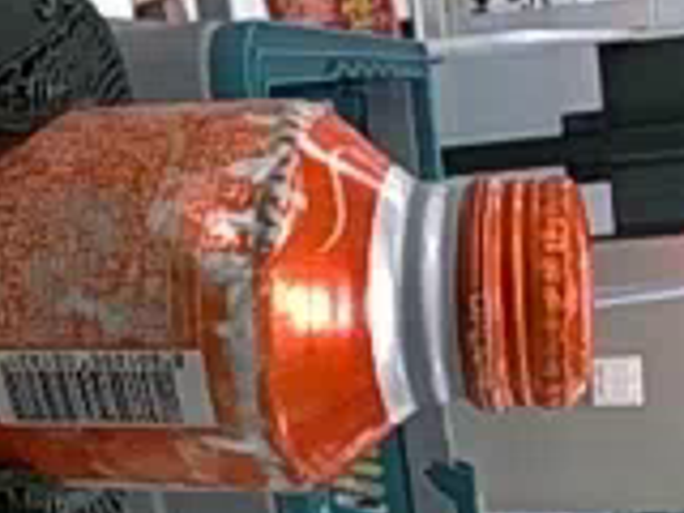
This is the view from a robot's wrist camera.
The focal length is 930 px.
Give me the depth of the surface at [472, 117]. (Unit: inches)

87.1 in.

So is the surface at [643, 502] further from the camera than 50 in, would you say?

Yes.

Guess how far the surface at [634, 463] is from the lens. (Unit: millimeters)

2249 mm.

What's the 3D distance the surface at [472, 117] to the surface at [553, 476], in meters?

0.933 m.

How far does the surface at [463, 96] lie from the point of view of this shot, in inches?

86.9 in.

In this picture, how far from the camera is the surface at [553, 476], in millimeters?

2315 mm.

